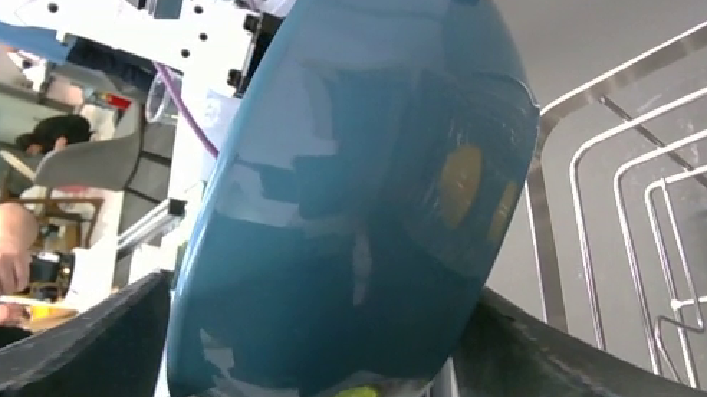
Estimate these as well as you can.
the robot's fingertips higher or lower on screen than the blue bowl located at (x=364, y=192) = Lower.
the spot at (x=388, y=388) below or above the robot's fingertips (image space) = Below.
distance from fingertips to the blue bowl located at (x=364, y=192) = 64 millimeters.
